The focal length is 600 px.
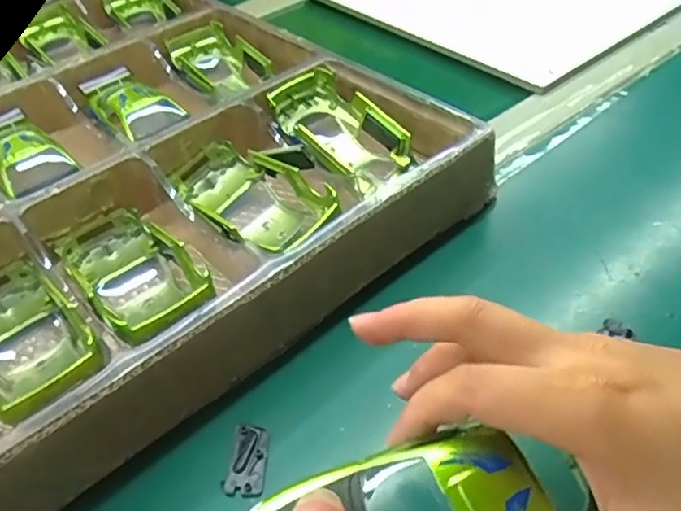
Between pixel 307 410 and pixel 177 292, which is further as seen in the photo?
pixel 177 292

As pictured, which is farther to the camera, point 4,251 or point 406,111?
point 406,111

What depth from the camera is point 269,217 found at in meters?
0.382

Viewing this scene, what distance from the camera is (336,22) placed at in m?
0.612

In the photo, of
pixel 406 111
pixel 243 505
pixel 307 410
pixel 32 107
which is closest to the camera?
pixel 243 505

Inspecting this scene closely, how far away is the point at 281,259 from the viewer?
0.301 m

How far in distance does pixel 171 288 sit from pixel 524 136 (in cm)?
27.9

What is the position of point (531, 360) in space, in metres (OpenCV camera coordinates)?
(0.061, 0.034, 0.193)

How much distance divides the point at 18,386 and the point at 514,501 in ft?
0.828

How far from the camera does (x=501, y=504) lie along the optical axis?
0.177 meters

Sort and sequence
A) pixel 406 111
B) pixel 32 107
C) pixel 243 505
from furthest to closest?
1. pixel 32 107
2. pixel 406 111
3. pixel 243 505

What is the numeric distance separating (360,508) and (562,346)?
81 millimetres

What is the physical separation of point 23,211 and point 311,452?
21.2cm

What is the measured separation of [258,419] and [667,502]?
0.181 meters

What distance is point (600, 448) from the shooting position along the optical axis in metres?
0.173

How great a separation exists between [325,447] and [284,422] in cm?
2.4

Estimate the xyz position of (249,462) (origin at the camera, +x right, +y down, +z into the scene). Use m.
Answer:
(-0.042, 0.095, 0.278)

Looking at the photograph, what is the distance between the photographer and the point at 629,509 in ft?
0.565

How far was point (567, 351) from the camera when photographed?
19.1 centimetres

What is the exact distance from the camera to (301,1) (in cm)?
64.7

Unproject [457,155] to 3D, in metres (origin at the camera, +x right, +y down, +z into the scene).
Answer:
(0.067, -0.057, 0.345)

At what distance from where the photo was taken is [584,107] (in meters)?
0.458

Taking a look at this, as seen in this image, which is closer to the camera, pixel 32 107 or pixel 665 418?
pixel 665 418
